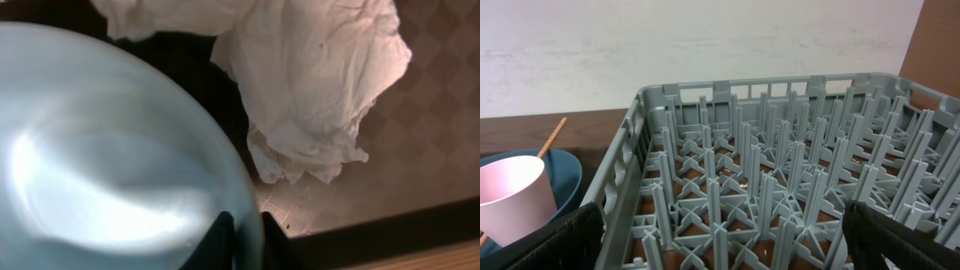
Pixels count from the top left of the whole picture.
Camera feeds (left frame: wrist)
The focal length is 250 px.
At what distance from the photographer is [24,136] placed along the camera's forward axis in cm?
10.4

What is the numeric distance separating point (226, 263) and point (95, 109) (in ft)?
0.26

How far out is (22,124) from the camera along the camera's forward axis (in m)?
0.10

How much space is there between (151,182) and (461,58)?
0.15m

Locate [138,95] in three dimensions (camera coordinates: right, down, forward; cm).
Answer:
(-4.0, -1.6, 9.7)

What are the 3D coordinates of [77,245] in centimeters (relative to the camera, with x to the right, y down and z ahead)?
(-7.6, 5.2, 11.5)

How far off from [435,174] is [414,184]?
11mm

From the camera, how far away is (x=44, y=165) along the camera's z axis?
0.11m

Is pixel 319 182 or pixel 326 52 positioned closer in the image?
pixel 326 52

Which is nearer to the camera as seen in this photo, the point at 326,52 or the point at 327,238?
the point at 326,52

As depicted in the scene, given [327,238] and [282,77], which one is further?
[327,238]

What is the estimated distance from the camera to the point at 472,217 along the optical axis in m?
0.12

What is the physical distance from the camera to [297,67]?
8.0 cm

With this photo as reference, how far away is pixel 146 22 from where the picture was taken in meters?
0.09

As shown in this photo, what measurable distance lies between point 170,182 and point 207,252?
5.2cm

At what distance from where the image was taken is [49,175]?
0.357 ft

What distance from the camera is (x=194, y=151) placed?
10.4cm

